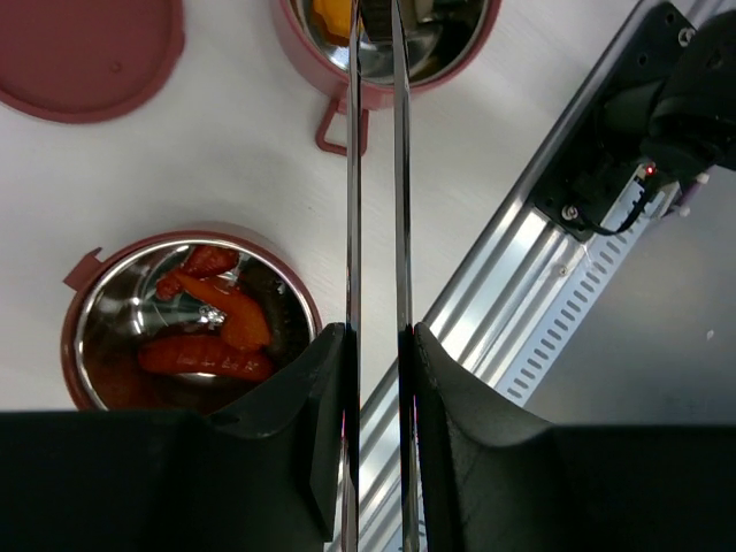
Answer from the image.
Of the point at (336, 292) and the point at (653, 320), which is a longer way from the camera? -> The point at (653, 320)
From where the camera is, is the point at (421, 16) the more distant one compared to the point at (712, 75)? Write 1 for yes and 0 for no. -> 1
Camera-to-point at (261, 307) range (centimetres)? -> 32.4 cm
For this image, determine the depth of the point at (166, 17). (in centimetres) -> 29.5 cm
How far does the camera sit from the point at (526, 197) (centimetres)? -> 38.7 cm
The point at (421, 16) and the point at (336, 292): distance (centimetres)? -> 21.5 cm
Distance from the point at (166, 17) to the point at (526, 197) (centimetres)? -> 30.3 cm
